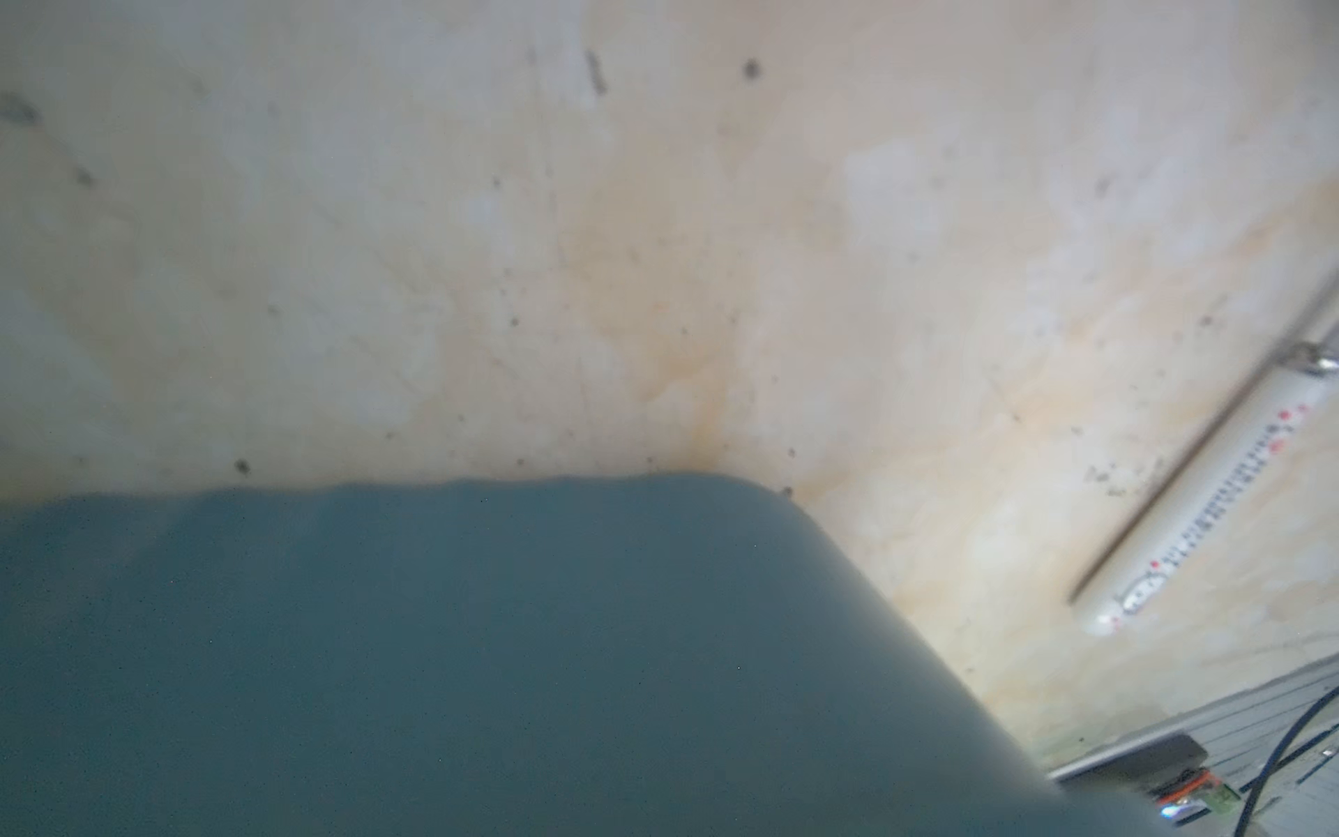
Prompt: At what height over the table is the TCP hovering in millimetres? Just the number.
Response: 18

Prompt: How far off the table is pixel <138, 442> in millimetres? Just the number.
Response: 0

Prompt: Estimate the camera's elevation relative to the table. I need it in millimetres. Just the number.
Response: 69

